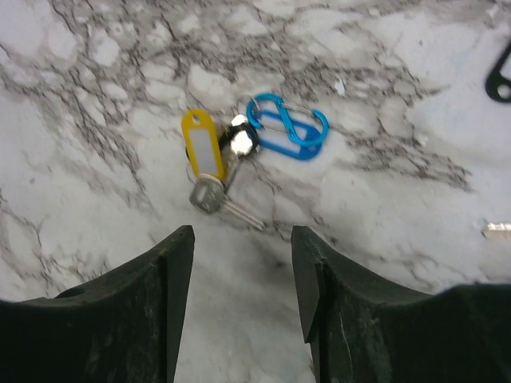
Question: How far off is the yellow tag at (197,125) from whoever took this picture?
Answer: 18.8 cm

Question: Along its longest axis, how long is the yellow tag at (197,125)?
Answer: 4.1 cm

